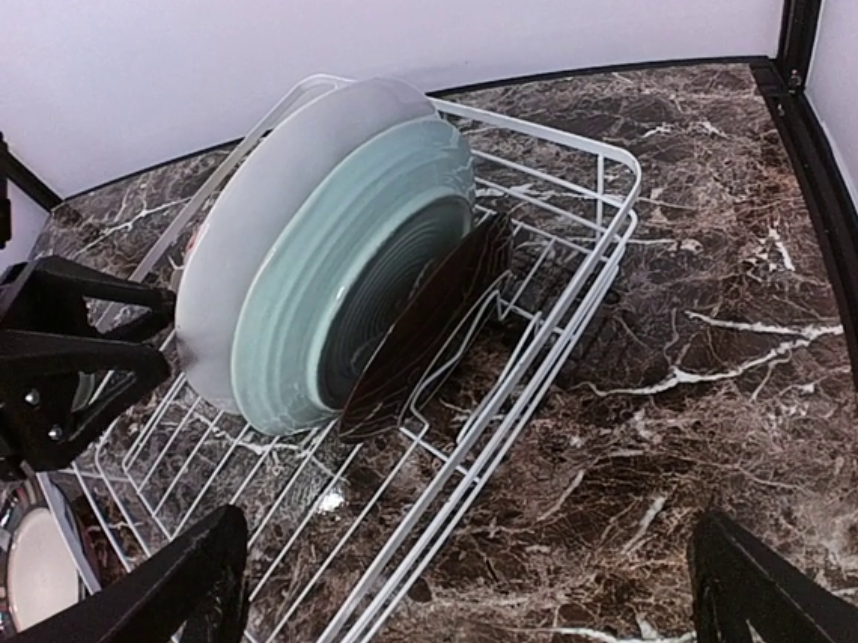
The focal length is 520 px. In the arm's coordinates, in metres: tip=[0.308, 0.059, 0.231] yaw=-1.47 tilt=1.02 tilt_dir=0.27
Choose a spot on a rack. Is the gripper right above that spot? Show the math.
Rack: pixel (349, 523)
Going straight down, the gripper lands at: (569, 560)
Gap right in the image ≈ -0.148 m
Gap up in the image ≈ 0.027 m
Image right, in the arm's axes = (cos(yaw), sin(yaw)) = (cos(-1.47), sin(-1.47)) = (0.101, -0.995)
Image up, in the arm's axes = (-sin(yaw), cos(yaw)) = (0.995, 0.101)
Move = gap right × image right + gap up × image up = -0.148 × (0.101, -0.995) + 0.027 × (0.995, 0.101) = (0.012, 0.150) m
Goal = tip + move = (0.308, 0.059) + (0.012, 0.150) = (0.320, 0.209) m
Length of the move = √(0.012² + 0.150²) = 0.150 m
Lined up (within 0.02 m)? 0.150 ≥ 0.02, so no
